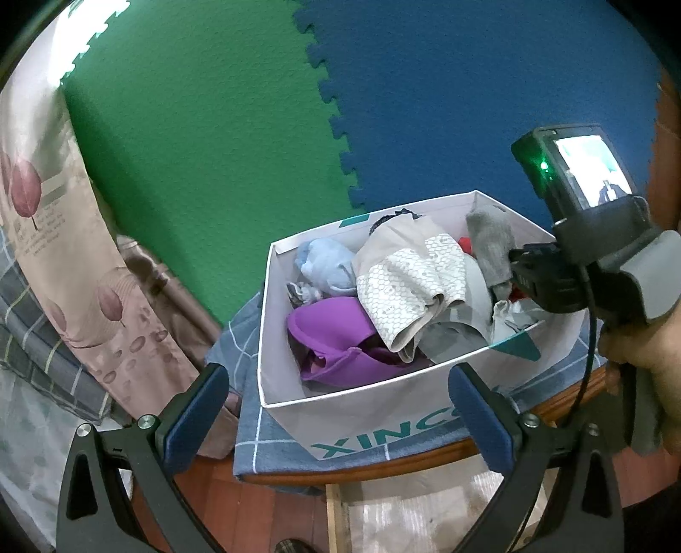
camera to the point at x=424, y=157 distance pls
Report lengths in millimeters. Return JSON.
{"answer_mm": 432}

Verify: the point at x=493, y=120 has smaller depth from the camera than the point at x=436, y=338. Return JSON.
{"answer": false}

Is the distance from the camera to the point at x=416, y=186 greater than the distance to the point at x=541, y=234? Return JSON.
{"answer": true}

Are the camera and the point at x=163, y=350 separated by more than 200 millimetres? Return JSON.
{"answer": true}

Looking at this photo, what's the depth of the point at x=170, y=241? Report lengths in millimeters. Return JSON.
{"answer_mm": 559}

